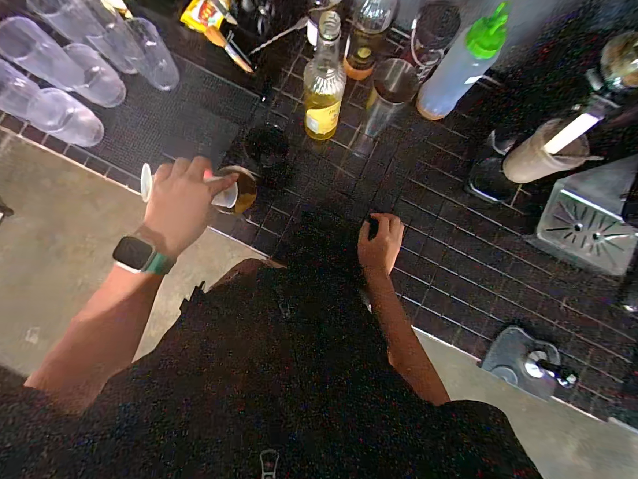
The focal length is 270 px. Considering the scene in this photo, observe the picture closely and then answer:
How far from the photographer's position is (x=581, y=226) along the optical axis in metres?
0.62

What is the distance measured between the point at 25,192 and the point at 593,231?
235.9 centimetres

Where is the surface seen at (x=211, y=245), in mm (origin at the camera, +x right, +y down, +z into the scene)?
(-573, 34, 1464)

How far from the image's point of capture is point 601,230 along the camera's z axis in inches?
24.20

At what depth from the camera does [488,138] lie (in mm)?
617

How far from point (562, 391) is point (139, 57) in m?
1.16

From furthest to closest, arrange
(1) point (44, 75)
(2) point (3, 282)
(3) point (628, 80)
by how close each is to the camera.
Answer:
(2) point (3, 282)
(1) point (44, 75)
(3) point (628, 80)

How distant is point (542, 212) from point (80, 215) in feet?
7.01

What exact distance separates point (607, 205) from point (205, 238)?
1530 millimetres

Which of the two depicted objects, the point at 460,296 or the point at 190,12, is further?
the point at 460,296

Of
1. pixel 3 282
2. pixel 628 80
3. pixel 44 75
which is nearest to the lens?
pixel 628 80

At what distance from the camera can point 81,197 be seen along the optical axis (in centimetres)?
158.1

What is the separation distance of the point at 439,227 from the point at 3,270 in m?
2.14

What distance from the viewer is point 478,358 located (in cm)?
62.2

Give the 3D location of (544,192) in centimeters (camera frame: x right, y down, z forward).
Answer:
(51.1, -10.7, 62.1)

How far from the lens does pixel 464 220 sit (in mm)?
663

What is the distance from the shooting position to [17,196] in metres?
1.44

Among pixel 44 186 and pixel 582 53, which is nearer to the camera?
pixel 582 53

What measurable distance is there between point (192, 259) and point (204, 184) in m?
1.20

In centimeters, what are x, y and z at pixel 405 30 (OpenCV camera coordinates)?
(16.5, -39.5, 51.9)

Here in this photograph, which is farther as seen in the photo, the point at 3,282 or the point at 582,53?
the point at 3,282

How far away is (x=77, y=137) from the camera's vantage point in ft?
1.82

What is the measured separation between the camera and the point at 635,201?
0.56 m
